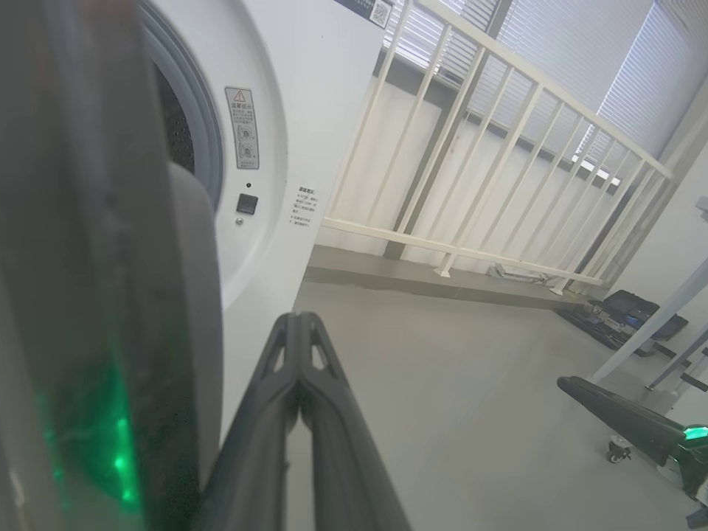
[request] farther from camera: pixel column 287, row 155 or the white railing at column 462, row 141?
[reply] the white railing at column 462, row 141
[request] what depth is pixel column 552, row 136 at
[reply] 153.9 cm
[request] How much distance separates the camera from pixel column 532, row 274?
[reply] 196.9 cm
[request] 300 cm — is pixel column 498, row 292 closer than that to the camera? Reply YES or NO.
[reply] YES
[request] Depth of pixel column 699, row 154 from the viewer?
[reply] 200.0 cm
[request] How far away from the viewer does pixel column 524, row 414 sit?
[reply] 110.2 cm
